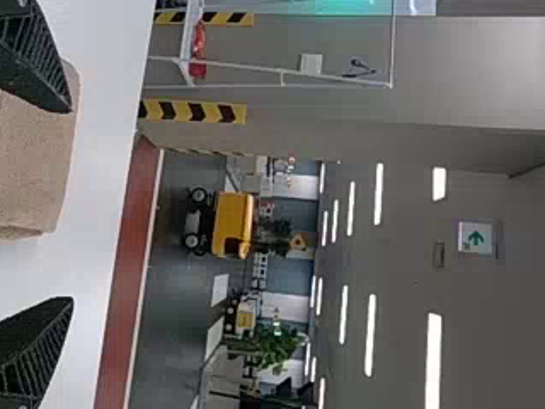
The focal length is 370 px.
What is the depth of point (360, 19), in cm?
225.2
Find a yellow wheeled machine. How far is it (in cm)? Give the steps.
Location: (218, 222)
Endpoints: (215, 254), (222, 193)
Size in the image = √((222 - 215)² + (254 - 193)²) = 61 px
True size ≈ 71.8 cm
Depth = focal length × true size / size in the image = 370 × 71.8 / 61 = 435.5 cm
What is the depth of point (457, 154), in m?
2.442
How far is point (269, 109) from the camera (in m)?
2.250
